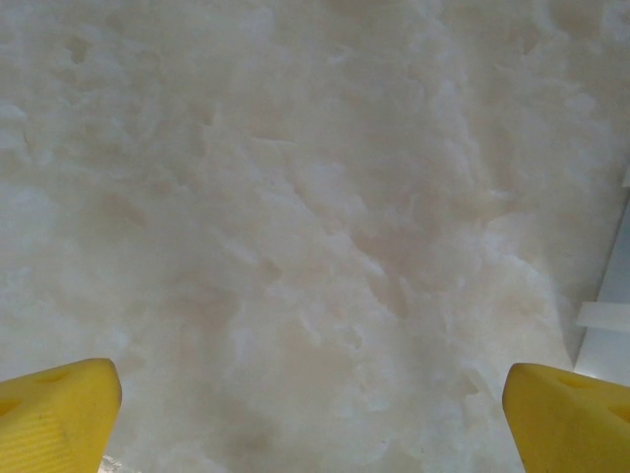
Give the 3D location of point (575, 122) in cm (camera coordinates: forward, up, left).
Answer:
(23.5, 7.2, -16.4)

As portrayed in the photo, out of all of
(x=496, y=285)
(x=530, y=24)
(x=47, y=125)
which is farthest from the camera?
(x=530, y=24)

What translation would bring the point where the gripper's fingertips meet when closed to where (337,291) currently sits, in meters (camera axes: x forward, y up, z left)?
(0.106, 0.008, -0.014)

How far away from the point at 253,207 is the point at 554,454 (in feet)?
0.51

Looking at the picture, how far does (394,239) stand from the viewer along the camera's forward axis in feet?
0.68

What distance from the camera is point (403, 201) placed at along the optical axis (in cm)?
21.1

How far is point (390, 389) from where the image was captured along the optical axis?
0.649 feet

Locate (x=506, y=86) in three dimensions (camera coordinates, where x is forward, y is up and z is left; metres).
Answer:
(0.230, 0.092, -0.119)

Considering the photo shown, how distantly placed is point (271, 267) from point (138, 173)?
80 mm

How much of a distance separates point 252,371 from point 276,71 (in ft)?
0.51

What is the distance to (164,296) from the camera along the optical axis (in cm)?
18.6

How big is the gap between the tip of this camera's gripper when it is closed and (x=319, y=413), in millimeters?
110

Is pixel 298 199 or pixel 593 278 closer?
pixel 298 199

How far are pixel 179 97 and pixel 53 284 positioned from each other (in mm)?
109

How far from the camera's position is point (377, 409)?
196 mm

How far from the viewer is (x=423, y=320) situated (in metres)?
0.20

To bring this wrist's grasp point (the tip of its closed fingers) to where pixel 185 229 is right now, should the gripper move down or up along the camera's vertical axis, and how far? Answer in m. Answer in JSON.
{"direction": "up", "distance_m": 0.040}

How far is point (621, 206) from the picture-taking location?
234mm

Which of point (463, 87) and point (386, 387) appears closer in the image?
point (386, 387)

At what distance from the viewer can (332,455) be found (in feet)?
0.62

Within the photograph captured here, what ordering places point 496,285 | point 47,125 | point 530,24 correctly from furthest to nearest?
point 530,24
point 496,285
point 47,125

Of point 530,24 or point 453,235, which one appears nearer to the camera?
point 453,235

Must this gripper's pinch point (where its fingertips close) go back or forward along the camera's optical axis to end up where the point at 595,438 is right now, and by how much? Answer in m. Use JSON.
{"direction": "back", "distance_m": 0.027}

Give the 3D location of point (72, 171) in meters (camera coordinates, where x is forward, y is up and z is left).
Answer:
(0.186, 0.033, 0.114)

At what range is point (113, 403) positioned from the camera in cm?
9.3

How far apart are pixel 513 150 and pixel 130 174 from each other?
212mm

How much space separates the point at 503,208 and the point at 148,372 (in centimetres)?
20.7
